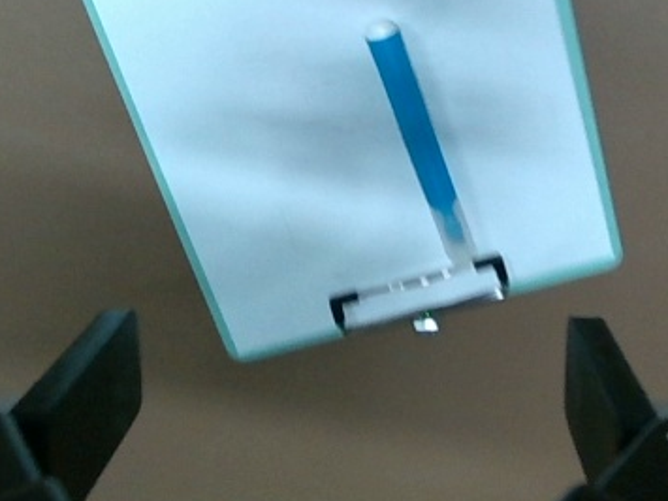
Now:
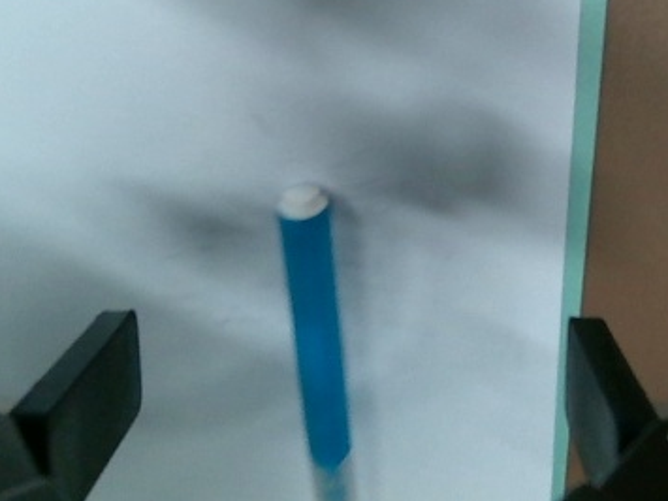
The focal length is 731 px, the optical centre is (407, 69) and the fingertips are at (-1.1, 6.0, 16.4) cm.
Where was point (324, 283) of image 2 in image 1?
[408, 79]
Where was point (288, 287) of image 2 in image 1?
[385, 89]
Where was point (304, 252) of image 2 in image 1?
[390, 59]
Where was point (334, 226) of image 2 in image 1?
[406, 43]
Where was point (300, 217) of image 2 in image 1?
[381, 38]
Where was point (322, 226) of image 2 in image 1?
[398, 42]
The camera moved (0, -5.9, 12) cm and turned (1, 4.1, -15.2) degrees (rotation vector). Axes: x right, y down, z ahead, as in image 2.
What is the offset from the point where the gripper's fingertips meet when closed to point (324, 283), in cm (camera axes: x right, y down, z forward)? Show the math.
In image 1: (408, 79)
Lens distortion: small
Without the rotation = (408, 79) rotated by (-1, -4.1, 15.2) degrees = (352, 85)
Shift in y = 85 − 283 = -198 px
Pixels from centre = 85 − 69 = 16 px
Depth = (focal length × move down − pixels from centre × move ahead) / shift = (731 × (-5.9) − 16 × 12) / (-198) = (-4312.9 − 192) / (-198) = -4504.9 / (-198) = 22.8 cm
Right of the camera = (x − centre x) × depth / focal length = (324 − 407) × 22.8 / 731 = -2.6 cm
Down from the camera = (y − centre y) × depth / focal length = (283 − 69) × 22.8 / 731 = 6.7 cm
Offset = (right, down, depth) − fingertips = (-2.6, 6.7, 22.8) − (-1.1, 6.0, 16.4) = (-1.5, 0.7, 6.4) cm
Is that point where the fingertips would close? no
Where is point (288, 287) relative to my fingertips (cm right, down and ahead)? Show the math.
In image 1: (385, 89)
Lens distortion: small
Without the rotation = (385, 89) rotated by (-1, -4.1, 15.2) degrees = (327, 88)
Shift in y = 88 − 287 = -199 px
Pixels from centre = 88 − 69 = 19 px
Depth = (focal length × move down − pixels from centre × move ahead) / shift = (731 × (-5.9) − 19 × 12) / (-199) = (-4312.9 − 228) / (-199) = -4540.9 / (-199) = 22.8 cm
Right of the camera = (x − centre x) × depth / focal length = (288 − 407) × 22.8 / 731 = -3.7 cm
Down from the camera = (y − centre y) × depth / focal length = (287 − 69) × 22.8 / 731 = 6.8 cm
Offset = (right, down, depth) − fingertips = (-3.7, 6.8, 22.8) − (-1.1, 6.0, 16.4) = (-2.6, 0.8, 6.4) cm
Is that point where the fingertips would close? no
